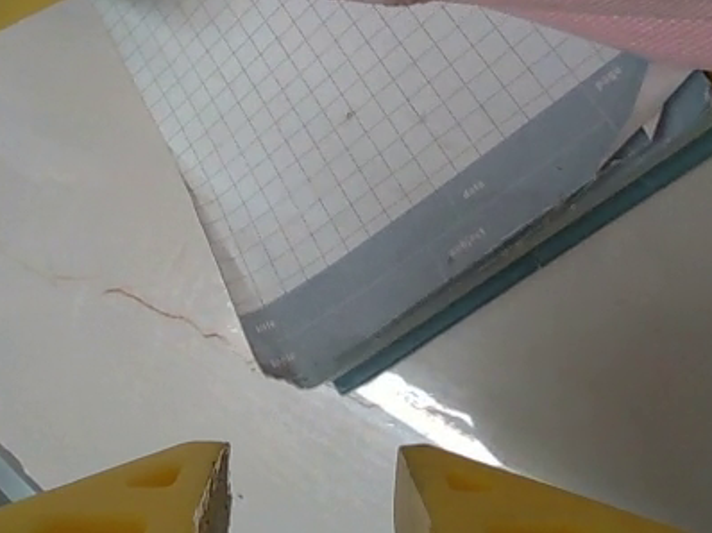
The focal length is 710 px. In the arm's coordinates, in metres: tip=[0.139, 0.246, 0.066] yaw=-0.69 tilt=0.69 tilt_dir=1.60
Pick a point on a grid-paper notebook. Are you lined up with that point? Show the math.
Grid-paper notebook: pixel (396, 154)
Where the gripper would land, going straight down: (440, 401)
Error right in the picture ≈ -0.007 m
Error up in the picture ≈ 0.050 m
Picture right, in the arm's axes = (cos(yaw), sin(yaw)) = (cos(-0.69), sin(-0.69)) = (0.771, -0.637)
Picture up, in the arm's axes = (-sin(yaw), cos(yaw)) = (0.637, 0.771)
Move = error right × picture right + error up × picture up = -0.007 × (0.771, -0.637) + 0.050 × (0.637, 0.771) = (0.026, 0.043) m
Target = tip + move = (0.139, 0.246) + (0.026, 0.043) = (0.165, 0.289) m
Distance to move = √(0.026² + 0.043²) = 0.050 m
Lined up (within 0.02 m)? 0.050 ≥ 0.02, so no
